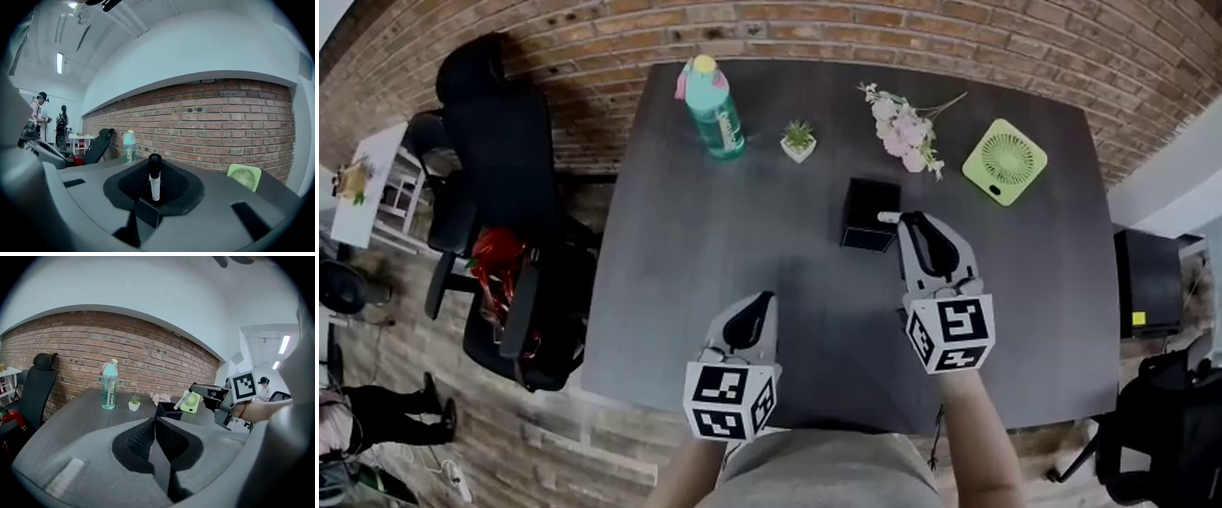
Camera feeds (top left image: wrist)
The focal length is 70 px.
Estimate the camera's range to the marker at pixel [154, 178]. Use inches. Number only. 4.2
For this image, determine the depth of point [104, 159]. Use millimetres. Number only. 1166
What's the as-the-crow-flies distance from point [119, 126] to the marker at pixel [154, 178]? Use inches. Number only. 39.7
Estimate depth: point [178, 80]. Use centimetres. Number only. 51.5
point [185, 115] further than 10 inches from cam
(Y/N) Y
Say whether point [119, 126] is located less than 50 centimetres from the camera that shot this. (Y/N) N
